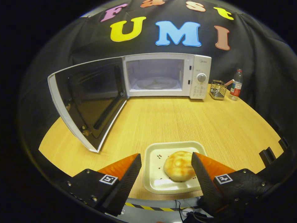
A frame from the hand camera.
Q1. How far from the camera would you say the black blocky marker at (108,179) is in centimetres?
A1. 6.7 cm.

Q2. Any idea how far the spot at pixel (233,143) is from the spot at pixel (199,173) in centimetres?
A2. 23.1 cm.

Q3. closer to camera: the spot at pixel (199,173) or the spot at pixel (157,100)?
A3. The spot at pixel (199,173).

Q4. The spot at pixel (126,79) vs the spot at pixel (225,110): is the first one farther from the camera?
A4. Yes.

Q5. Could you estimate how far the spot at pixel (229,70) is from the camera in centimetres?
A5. 55.1 cm.

